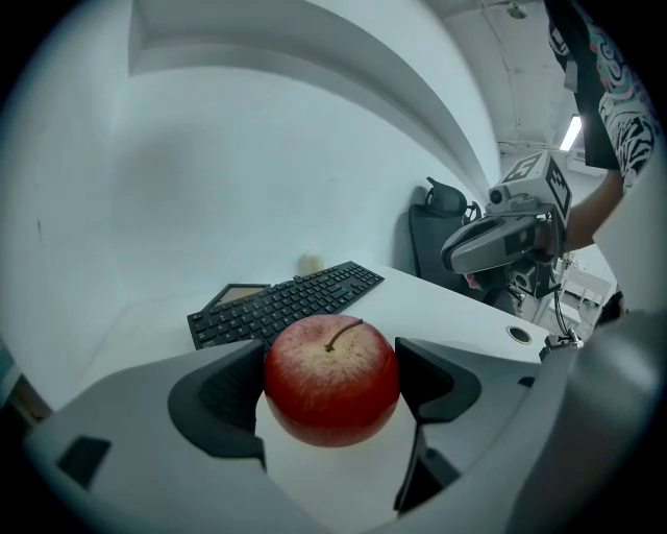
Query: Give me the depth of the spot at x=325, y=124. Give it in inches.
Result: 14.4 inches
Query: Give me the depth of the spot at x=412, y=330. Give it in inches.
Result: 10.2 inches
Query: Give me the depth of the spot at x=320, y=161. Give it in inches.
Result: 15.6 inches
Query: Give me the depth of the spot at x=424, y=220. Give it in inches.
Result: 25.7 inches
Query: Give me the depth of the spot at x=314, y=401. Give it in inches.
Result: 2.4 inches
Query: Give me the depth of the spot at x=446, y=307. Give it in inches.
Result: 12.8 inches
